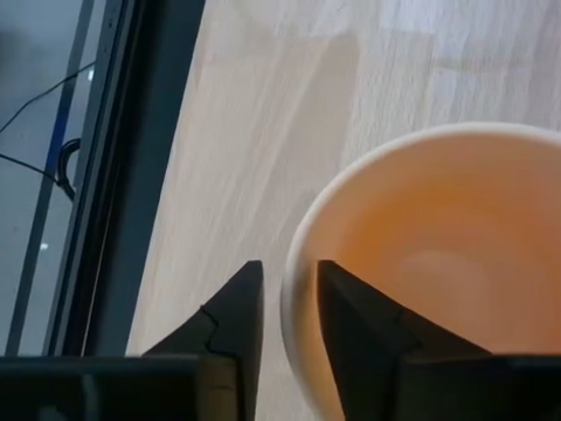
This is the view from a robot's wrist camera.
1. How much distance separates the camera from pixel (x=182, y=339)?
Approximately 61 mm
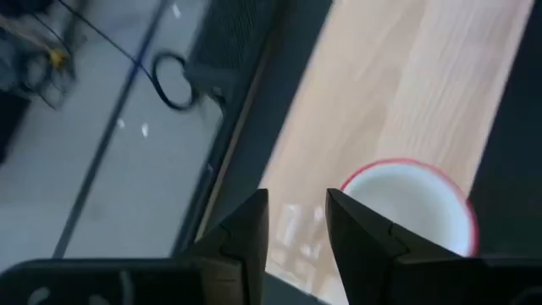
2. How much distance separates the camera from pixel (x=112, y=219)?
Approximately 1363 mm
